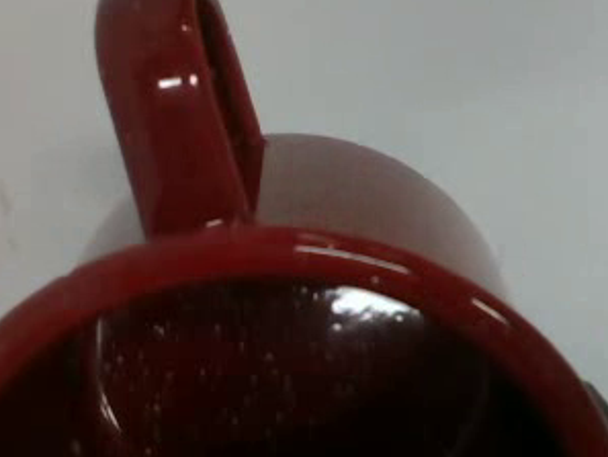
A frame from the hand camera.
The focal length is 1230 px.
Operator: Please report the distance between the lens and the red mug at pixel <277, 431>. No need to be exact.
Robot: 211 mm
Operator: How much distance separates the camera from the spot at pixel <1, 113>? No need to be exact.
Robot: 316 mm
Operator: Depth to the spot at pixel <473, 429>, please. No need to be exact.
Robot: 209 mm
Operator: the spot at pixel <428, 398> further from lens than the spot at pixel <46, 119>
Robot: no
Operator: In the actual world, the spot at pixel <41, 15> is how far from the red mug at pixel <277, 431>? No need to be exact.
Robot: 150 mm
